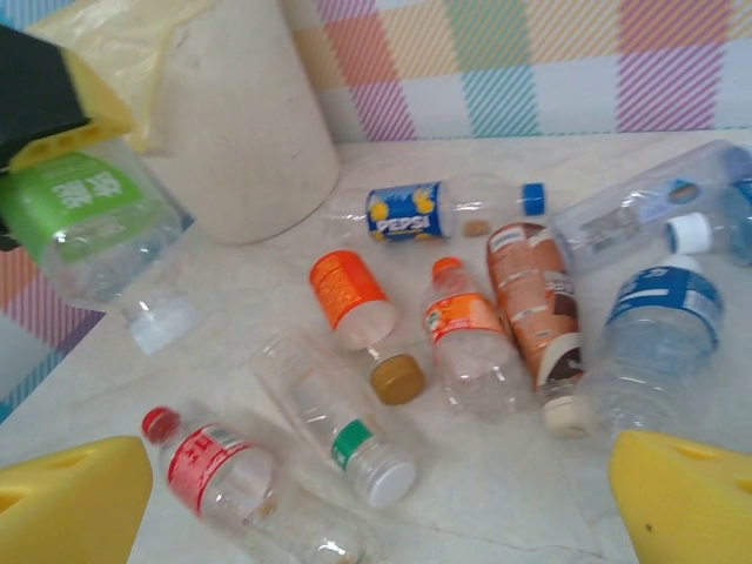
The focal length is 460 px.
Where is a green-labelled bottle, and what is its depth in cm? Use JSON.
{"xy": [88, 216], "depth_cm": 20.0}
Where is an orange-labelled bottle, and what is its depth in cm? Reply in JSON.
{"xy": [347, 288], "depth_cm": 39.8}
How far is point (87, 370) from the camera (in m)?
0.556
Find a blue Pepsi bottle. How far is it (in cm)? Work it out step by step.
Pixel: (405, 210)
Edge pixels: (328, 223), (545, 196)
Size in pixels = √((545 − 328)² + (223 − 196)²) = 219 px
Actual size ≈ 22.6 cm
Depth = focal length × actual size / size in pixels = 460 × 22.6 / 219 = 47.5 cm
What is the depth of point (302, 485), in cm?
35.6
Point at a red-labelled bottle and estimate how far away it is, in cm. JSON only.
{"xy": [217, 464], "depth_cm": 32.0}
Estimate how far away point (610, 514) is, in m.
0.273
